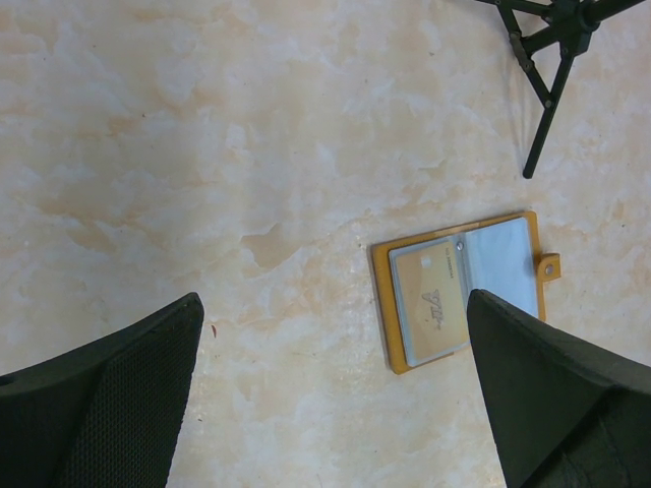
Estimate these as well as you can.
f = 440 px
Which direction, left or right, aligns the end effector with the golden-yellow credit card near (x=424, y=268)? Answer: right
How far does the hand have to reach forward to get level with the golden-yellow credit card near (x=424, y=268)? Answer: 13 cm
